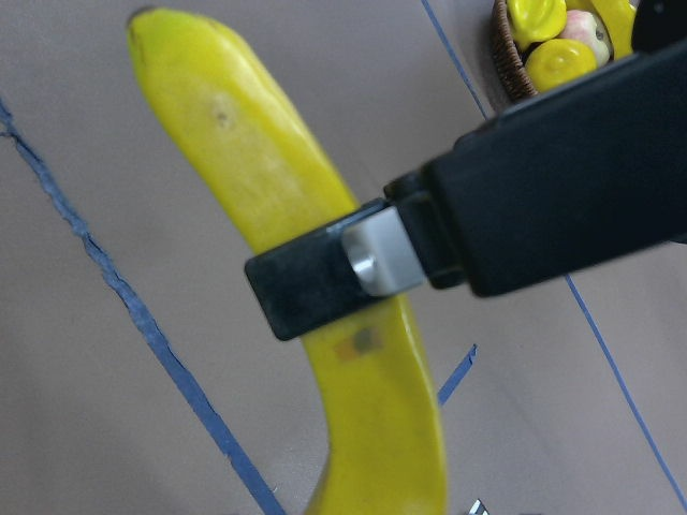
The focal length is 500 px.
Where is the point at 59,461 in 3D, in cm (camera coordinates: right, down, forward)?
(-13.0, 9.2, 22.7)

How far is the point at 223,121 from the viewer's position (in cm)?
11.5

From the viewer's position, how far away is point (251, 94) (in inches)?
4.55

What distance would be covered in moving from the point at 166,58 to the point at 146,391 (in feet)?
0.624

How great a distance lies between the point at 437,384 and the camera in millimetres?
384

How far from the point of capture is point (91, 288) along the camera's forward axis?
252 mm

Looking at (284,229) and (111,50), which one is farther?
(111,50)

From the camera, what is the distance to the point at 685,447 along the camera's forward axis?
625 mm

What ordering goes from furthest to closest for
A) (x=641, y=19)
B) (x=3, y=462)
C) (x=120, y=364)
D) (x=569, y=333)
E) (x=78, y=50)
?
(x=569, y=333) → (x=78, y=50) → (x=120, y=364) → (x=3, y=462) → (x=641, y=19)

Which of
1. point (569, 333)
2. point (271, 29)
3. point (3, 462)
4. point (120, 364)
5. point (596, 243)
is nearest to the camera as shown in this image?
point (596, 243)

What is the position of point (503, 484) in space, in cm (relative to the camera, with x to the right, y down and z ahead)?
(13.0, 18.2, 40.5)

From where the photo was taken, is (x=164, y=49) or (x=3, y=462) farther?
(x=3, y=462)

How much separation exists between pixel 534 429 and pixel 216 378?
304mm

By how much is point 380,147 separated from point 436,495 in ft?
1.058

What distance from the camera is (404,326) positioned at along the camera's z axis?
117 mm

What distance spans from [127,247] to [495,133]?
233 mm

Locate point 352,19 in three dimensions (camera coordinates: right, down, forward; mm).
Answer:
(7, -202, 419)

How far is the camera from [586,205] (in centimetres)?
8.1

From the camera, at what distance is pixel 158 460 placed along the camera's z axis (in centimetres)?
25.3

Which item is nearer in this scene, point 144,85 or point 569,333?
point 144,85

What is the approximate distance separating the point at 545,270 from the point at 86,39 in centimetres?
29.1

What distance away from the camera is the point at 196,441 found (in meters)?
0.267

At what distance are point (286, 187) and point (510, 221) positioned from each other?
5.2 cm
